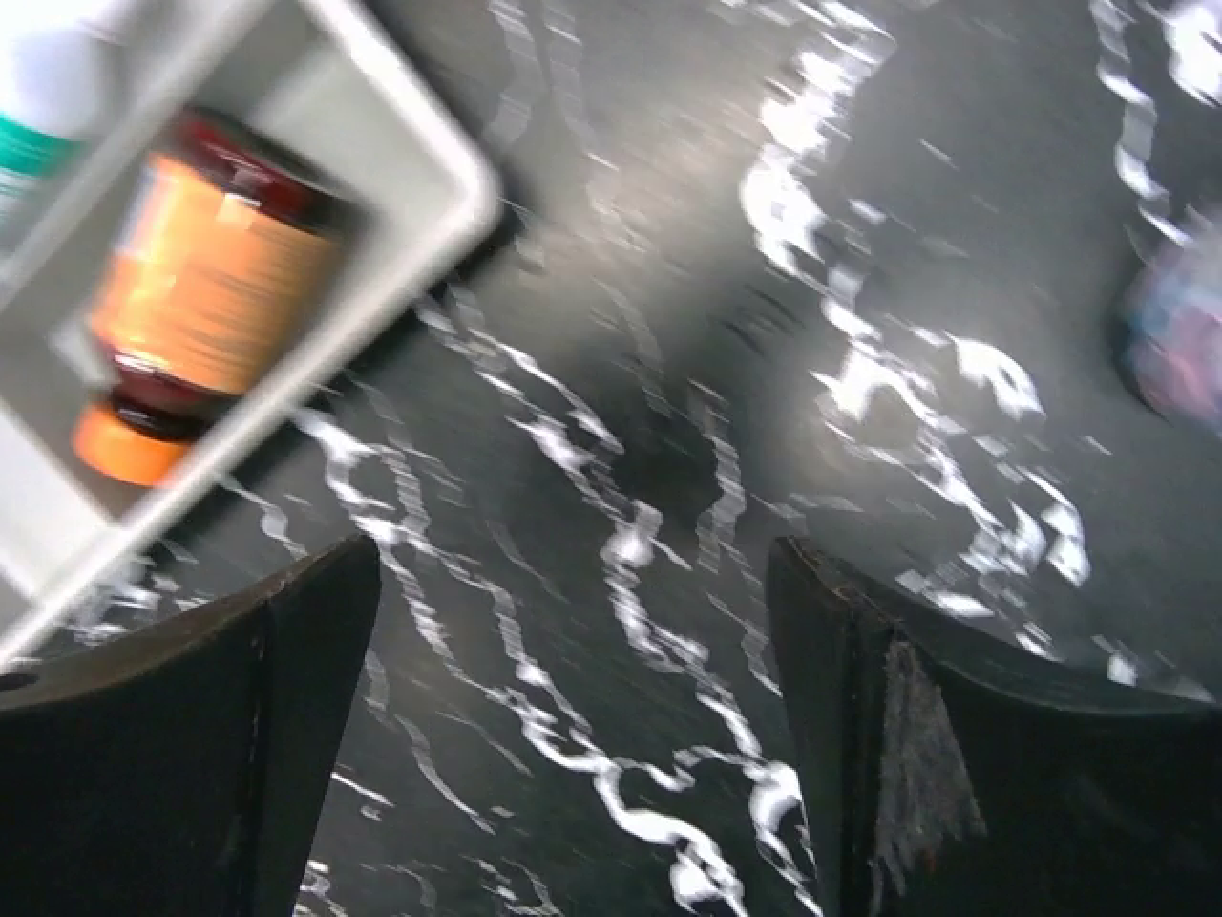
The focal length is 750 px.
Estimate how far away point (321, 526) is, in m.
0.24
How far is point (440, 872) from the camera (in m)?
0.28
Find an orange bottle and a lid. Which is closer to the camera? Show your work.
Orange bottle: at (222, 258), depth ≈ 17.9 cm
Lid: at (107, 444), depth ≈ 20.2 cm
Depths: 17.9 < 20.2
Answer: orange bottle
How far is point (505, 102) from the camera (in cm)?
20.3
